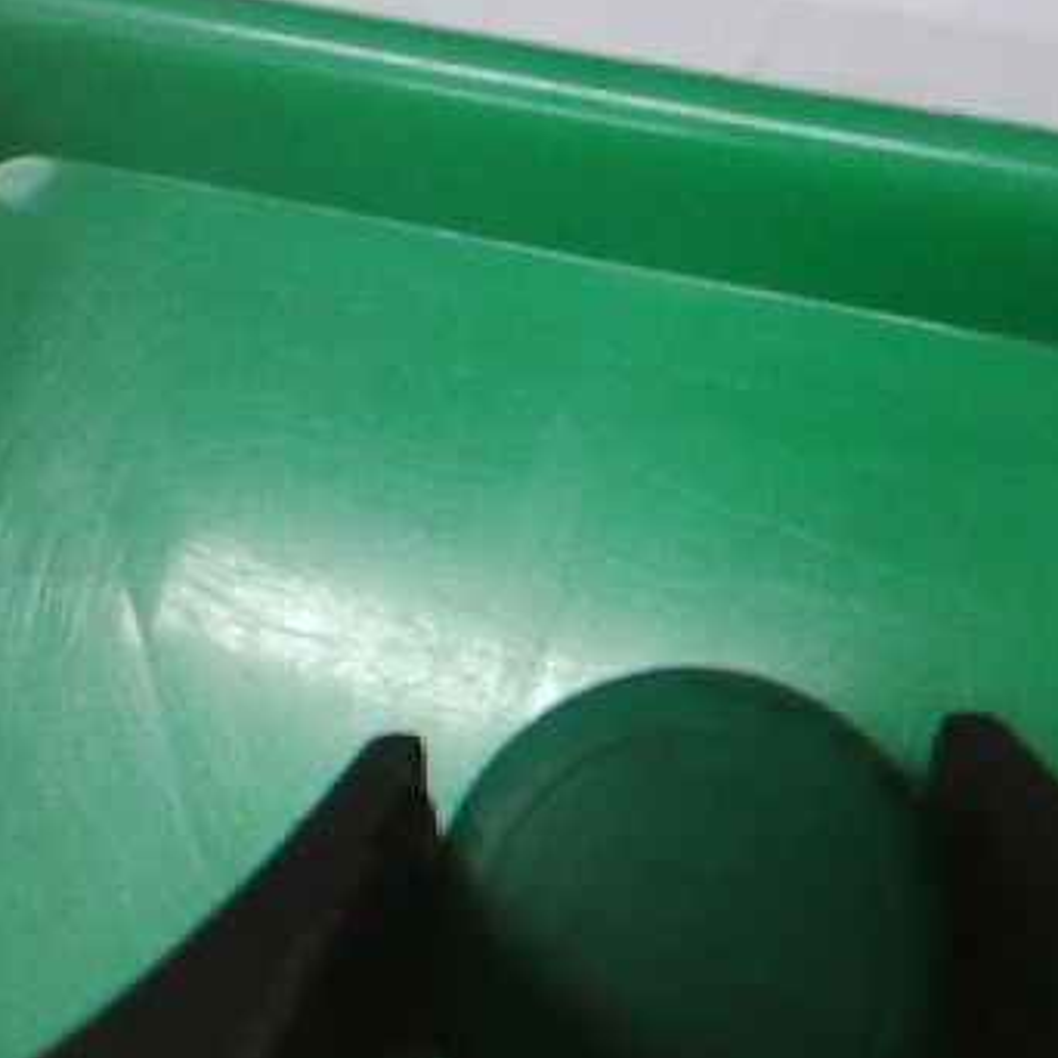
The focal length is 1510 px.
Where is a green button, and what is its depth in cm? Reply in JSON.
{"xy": [691, 920], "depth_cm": 10.4}
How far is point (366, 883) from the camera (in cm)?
9.1
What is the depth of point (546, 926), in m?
0.10
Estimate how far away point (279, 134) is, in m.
0.22
